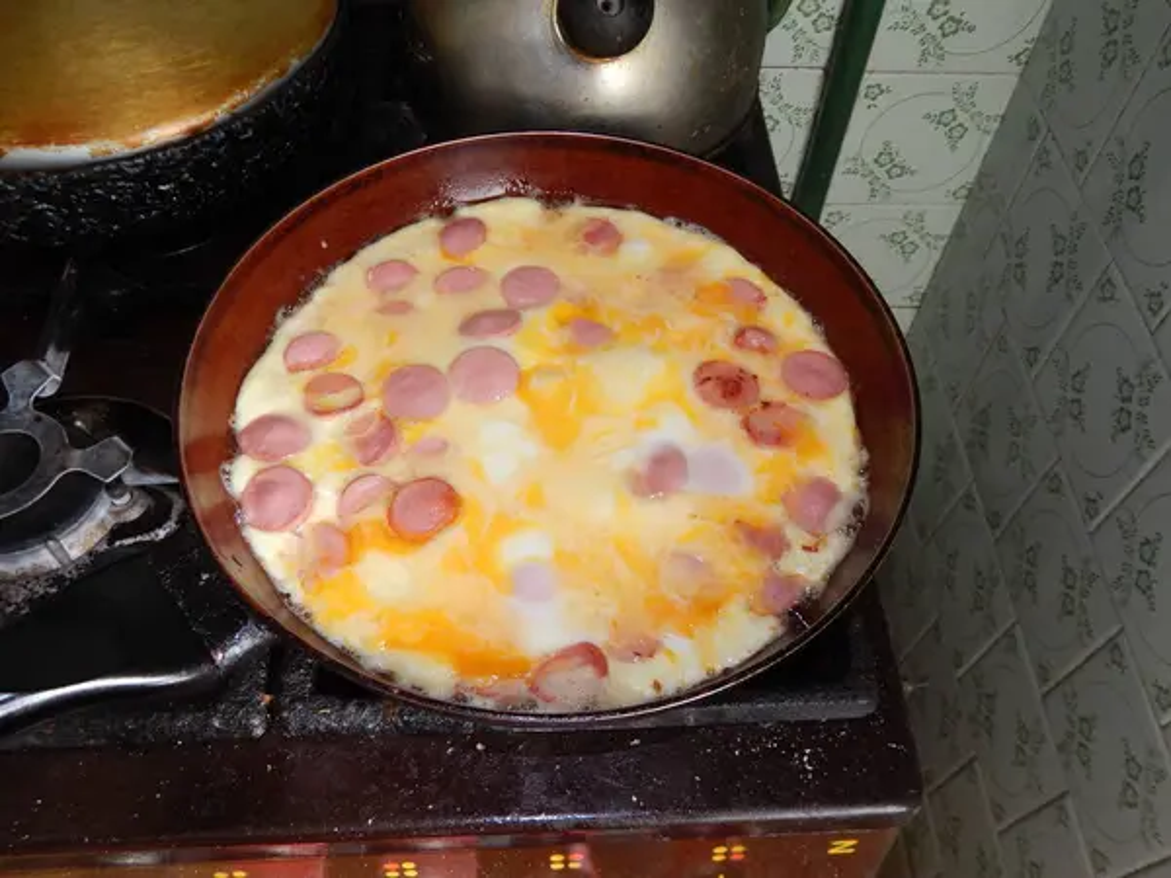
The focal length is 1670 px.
1. The browned sausage slice near [276, 498]: more than 900 millimetres from the lens or not?
nope
2. Is point [1090, 726] farther from the camera than the omelette near [549, 457]?
yep
3. is the sliced sausage near [570, 676] nearer to camera compared to the frying pan near [547, 180]
yep
4. At what distance from the camera does point [563, 84] appear?
Around 594 millimetres.
5. How far from the camera would you say point [803, 334] is?
I'd say 608 millimetres.
